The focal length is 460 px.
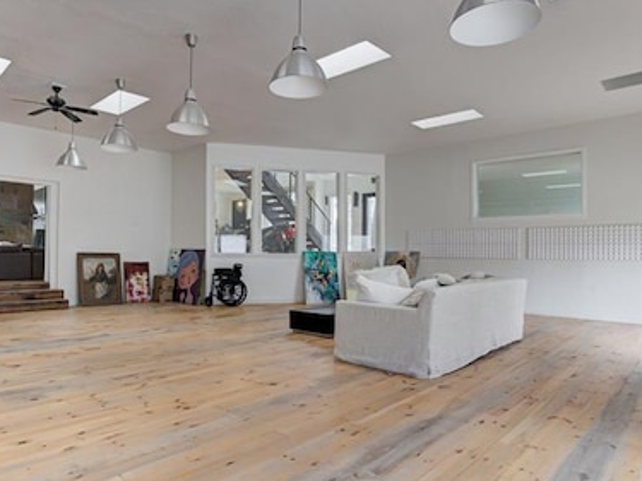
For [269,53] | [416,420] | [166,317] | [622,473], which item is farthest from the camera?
[166,317]

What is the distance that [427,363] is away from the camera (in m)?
3.85

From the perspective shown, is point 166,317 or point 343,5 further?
point 166,317

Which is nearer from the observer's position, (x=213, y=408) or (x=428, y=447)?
(x=428, y=447)

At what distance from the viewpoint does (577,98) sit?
6.85 m

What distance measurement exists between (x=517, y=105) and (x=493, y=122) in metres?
0.84

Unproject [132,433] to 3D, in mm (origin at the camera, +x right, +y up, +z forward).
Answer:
(-1078, -1107, 2507)

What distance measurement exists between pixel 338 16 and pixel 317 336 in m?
3.50

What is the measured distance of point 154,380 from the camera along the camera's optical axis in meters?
3.58

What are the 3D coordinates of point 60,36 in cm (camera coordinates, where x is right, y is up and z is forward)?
(-264, 205, 457)

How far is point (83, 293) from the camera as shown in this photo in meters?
8.41

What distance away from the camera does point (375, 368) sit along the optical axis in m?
4.14

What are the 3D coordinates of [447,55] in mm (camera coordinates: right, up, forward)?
(1355, 2003, 5339)

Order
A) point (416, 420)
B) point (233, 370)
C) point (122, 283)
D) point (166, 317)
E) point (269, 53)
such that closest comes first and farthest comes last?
point (416, 420) → point (233, 370) → point (269, 53) → point (166, 317) → point (122, 283)

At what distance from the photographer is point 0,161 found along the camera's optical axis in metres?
7.49

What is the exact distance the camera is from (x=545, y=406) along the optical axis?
3295 mm

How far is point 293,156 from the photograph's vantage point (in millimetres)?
9709

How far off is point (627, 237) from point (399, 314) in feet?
17.8

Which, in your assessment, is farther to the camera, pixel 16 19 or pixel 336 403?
pixel 16 19

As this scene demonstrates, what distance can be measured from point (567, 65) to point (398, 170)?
15.2ft

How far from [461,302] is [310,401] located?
1.83m

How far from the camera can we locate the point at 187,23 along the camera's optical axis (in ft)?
14.4

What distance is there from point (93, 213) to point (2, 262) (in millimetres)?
2531
